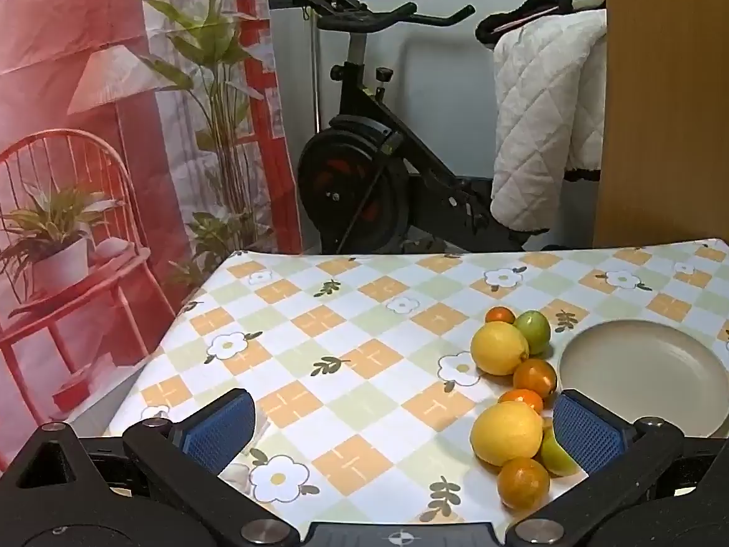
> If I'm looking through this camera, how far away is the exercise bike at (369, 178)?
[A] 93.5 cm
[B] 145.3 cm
B
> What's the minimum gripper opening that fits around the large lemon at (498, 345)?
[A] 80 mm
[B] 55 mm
B
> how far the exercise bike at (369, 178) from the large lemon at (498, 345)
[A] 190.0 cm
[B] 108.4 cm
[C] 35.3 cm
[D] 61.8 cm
B
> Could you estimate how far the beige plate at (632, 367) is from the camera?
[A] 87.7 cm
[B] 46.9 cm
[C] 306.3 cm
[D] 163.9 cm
B
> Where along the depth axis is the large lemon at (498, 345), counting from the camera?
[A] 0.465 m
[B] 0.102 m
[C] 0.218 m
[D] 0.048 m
A
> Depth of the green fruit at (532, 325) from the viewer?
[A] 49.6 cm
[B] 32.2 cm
A
